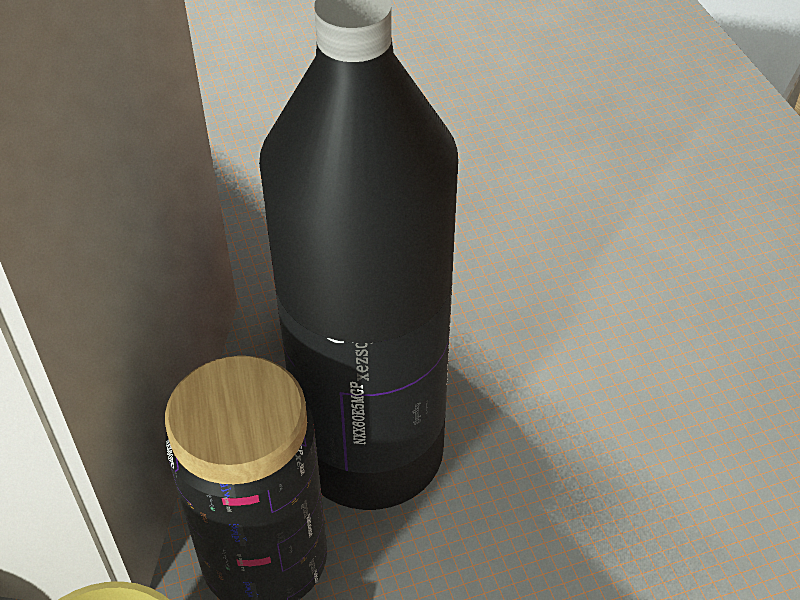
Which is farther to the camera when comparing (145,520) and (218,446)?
(145,520)

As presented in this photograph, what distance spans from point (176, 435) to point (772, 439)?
1.208ft

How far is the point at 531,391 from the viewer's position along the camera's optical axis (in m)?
0.692

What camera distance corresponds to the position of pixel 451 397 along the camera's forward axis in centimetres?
68.9

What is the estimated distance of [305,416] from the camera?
51.0 centimetres

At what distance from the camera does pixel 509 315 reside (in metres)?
0.732

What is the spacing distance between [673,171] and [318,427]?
378mm

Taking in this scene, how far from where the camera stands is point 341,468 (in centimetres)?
60.8

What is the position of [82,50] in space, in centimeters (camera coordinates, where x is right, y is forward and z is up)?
(-12.6, 43.8, 9.9)

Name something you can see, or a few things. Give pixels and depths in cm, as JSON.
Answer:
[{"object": "bottle", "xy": [364, 257], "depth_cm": 47.5}]

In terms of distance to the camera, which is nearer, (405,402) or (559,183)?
(405,402)

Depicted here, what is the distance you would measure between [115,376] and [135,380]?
30mm

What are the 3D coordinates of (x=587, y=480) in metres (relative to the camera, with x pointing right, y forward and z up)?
(0.110, 0.650, -0.106)

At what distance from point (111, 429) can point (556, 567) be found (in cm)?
25.7

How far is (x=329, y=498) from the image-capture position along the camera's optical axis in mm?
640

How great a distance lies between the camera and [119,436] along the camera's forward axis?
1.742 feet

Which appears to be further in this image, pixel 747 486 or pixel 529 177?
pixel 529 177

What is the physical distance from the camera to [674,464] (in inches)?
25.86
